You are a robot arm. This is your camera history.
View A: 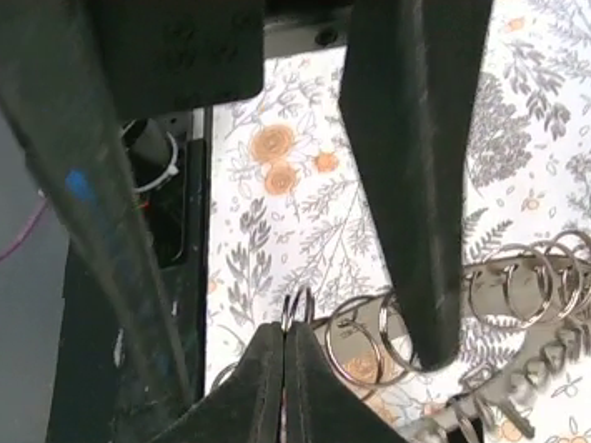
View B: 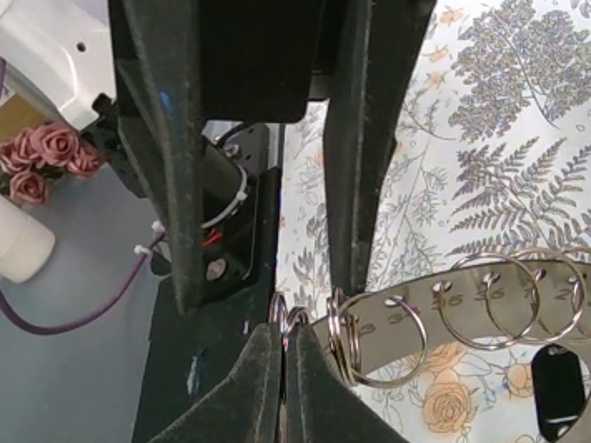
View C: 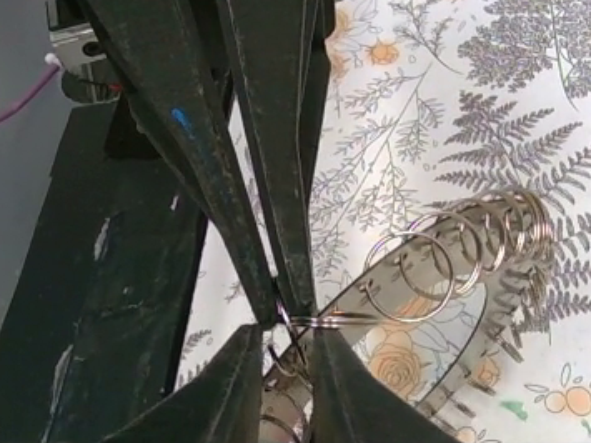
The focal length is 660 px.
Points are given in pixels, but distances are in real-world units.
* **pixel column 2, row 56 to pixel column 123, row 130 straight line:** 19 centimetres
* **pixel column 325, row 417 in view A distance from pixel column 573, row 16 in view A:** 52 centimetres
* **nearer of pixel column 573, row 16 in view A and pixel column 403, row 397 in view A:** pixel column 403, row 397 in view A
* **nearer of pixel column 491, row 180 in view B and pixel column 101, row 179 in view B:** pixel column 491, row 180 in view B
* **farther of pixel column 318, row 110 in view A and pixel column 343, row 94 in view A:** pixel column 318, row 110 in view A
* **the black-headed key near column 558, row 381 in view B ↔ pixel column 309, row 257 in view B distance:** 21 centimetres
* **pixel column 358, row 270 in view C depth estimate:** 35 centimetres
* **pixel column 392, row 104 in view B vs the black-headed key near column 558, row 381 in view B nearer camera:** pixel column 392, row 104 in view B
